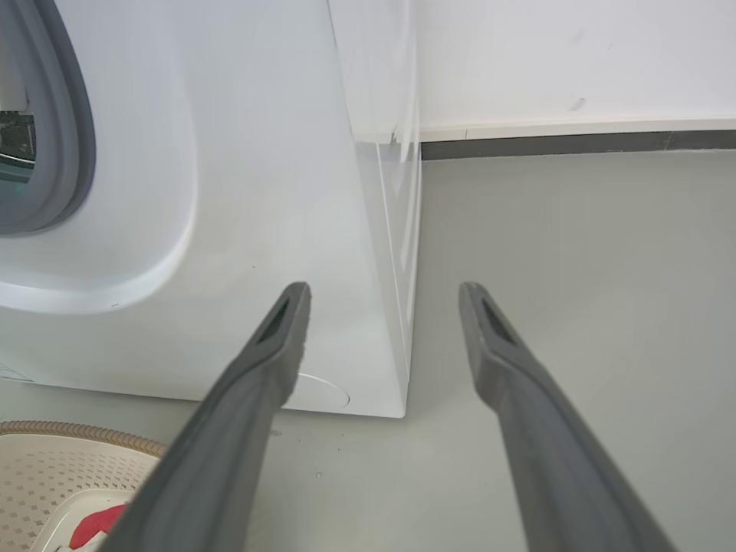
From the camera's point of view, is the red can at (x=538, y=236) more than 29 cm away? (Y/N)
I can't answer that: there isn't a red can in the photo.
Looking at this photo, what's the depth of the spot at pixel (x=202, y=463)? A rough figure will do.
I'd estimate 6 cm.
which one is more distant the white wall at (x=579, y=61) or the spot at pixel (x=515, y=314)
The white wall at (x=579, y=61) lies farther out.
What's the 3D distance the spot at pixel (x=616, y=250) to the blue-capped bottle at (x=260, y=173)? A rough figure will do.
I can't spot any blue-capped bottle.
